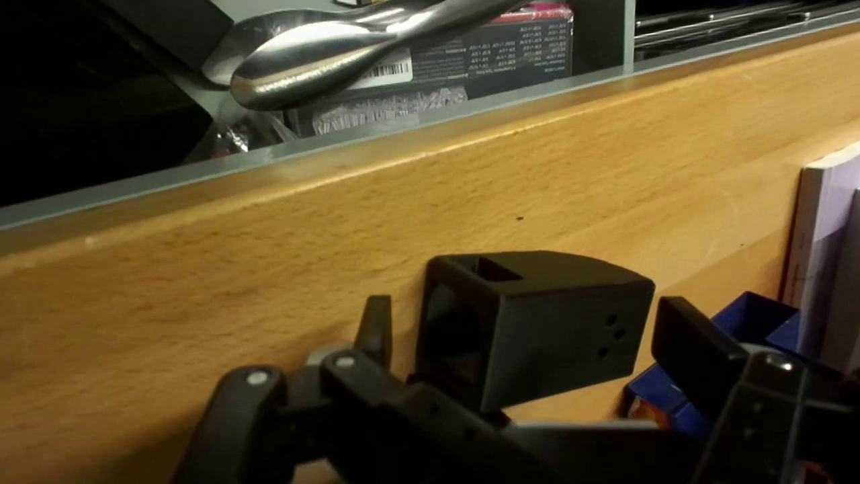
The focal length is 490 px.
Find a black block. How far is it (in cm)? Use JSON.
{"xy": [535, 314], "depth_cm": 16.8}
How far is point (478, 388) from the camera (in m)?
0.170
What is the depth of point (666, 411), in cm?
28.3
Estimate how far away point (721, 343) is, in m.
0.127
